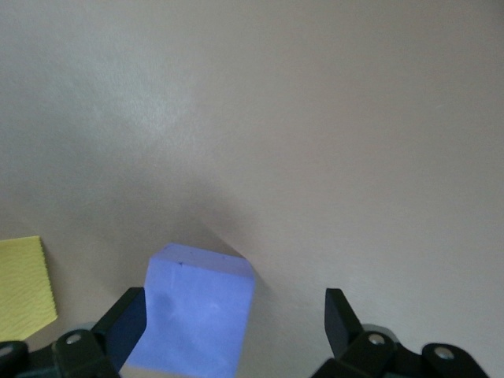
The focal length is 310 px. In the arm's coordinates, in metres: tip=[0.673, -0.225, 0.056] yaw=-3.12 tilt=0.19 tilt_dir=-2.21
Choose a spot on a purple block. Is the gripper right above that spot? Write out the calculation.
Purple block: at (198, 289)
Going straight down, the gripper lands at: (234, 304)
Error right in the image ≈ -0.019 m
Error up in the image ≈ 0.009 m
Image right, in the arm's axes = (cos(yaw), sin(yaw)) = (cos(-3.12), sin(-3.12)) = (-1.000, -0.022)
Image up, in the arm's axes = (-sin(yaw), cos(yaw)) = (0.022, -1.000)
Move = error right · image right + error up · image up = -0.019 · (-1.000, -0.022) + 0.009 · (0.022, -1.000) = (0.019, -0.009) m
Target = tip + move = (0.673, -0.225) + (0.019, -0.009) = (0.692, -0.234) m
Length of the move = √(0.019² + (-0.009)²) = 0.021 m
Lined up (within 0.02 m)? 0.021 ≥ 0.02, so no
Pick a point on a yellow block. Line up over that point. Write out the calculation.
Yellow block: at (27, 301)
Going straight down, the gripper lands at: (234, 304)
Error right in the image ≈ -0.127 m
Error up in the image ≈ -0.001 m
Image right, in the arm's axes = (cos(yaw), sin(yaw)) = (cos(-3.12), sin(-3.12)) = (-1.000, -0.022)
Image up, in the arm's axes = (-sin(yaw), cos(yaw)) = (0.022, -1.000)
Move = error right · image right + error up · image up = -0.127 · (-1.000, -0.022) + (-0.001) · (0.022, -1.000) = (0.127, 0.004) m
Target = tip + move = (0.673, -0.225) + (0.127, 0.004) = (0.800, -0.221) m
Length of the move = √(0.127² + 0.004²) = 0.127 m
Lined up before the move (within 0.02 m)? 0.127 ≥ 0.02, so no
